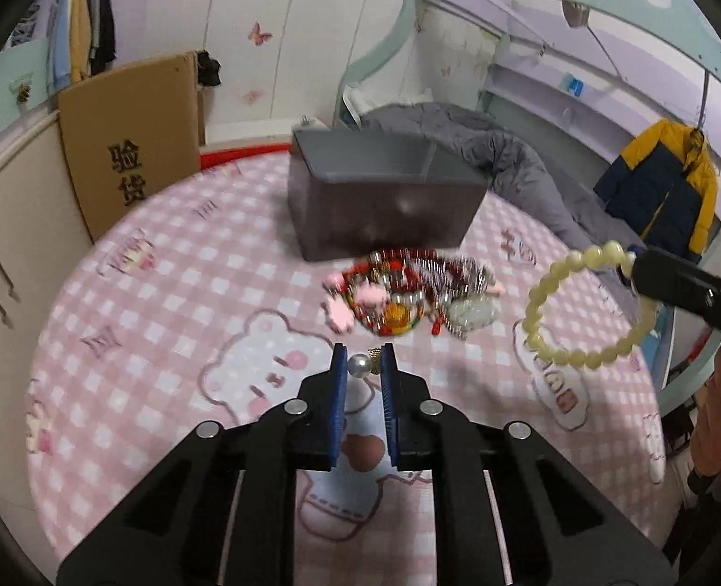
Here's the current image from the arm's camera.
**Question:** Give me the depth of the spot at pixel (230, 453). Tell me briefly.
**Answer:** From where the picture was taken, the spot at pixel (230, 453) is about 6.3 centimetres away.

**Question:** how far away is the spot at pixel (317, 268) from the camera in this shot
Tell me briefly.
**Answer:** From the viewpoint of this photo, the spot at pixel (317, 268) is 19.7 centimetres away.

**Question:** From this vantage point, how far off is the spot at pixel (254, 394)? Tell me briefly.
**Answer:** From where the picture was taken, the spot at pixel (254, 394) is about 13.2 centimetres away.

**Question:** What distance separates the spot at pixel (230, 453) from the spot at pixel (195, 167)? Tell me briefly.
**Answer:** Between the spot at pixel (230, 453) and the spot at pixel (195, 167), the distance is 92.9 centimetres.

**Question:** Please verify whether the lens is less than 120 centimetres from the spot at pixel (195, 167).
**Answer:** Yes

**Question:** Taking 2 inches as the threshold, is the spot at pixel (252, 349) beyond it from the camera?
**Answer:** Yes

